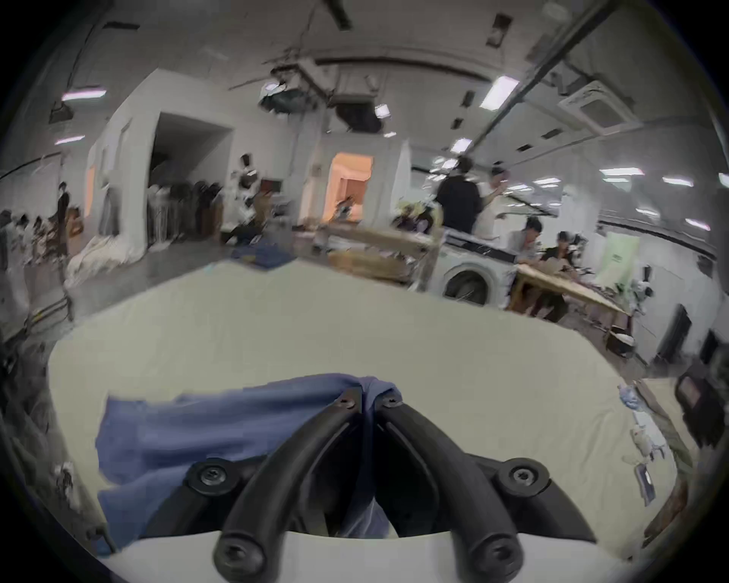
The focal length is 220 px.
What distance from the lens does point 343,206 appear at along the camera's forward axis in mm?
3332

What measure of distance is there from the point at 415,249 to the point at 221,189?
3354 mm

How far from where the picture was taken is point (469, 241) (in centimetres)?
128.5

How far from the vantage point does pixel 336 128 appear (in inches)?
215.86

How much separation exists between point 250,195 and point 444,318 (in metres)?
3.676

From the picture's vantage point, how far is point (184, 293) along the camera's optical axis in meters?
0.541

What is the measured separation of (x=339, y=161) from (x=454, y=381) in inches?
270.37

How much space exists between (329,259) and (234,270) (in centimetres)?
102.2

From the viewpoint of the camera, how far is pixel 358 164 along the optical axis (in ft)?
19.045

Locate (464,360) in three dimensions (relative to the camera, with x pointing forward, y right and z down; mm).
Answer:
(534, 273, 187)

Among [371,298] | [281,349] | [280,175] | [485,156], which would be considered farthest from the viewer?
[485,156]

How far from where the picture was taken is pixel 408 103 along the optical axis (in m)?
5.861

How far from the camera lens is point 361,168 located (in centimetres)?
587.1

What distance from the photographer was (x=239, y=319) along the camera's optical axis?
20.02 inches

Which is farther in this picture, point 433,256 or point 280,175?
point 280,175

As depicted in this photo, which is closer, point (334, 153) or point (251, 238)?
point (251, 238)

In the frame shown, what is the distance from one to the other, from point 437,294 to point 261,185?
4662mm

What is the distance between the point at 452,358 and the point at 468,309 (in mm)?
444

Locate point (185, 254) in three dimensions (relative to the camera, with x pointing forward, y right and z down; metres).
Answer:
(2.687, -2.893, -0.602)

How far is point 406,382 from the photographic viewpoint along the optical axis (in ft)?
1.410

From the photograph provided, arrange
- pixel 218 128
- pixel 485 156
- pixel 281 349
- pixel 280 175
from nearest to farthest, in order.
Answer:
pixel 281 349 < pixel 218 128 < pixel 280 175 < pixel 485 156

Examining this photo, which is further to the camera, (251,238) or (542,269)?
(251,238)

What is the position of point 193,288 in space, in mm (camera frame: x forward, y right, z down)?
(584, -581, -11)
